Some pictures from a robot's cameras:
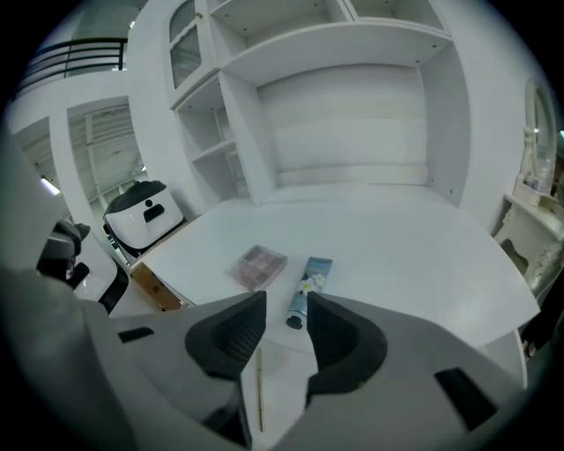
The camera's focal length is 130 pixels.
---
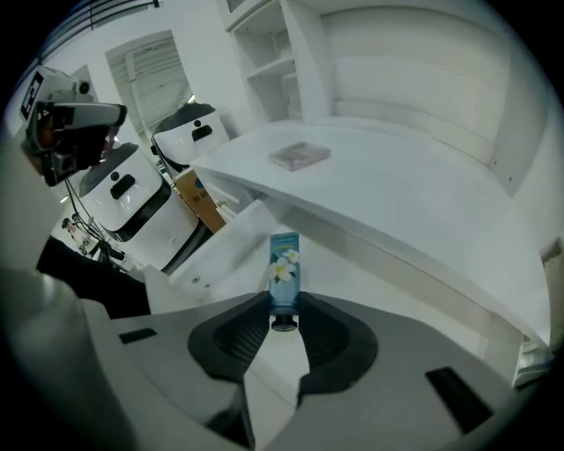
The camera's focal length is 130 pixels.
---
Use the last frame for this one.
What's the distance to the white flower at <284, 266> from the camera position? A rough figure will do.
About 11 cm.
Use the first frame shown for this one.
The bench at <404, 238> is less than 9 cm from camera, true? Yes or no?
No.
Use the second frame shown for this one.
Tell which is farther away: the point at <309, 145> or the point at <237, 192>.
The point at <237, 192>.
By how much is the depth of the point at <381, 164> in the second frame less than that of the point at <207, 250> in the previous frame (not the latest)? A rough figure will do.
14 cm.
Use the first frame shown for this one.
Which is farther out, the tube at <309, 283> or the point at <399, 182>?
The point at <399, 182>.
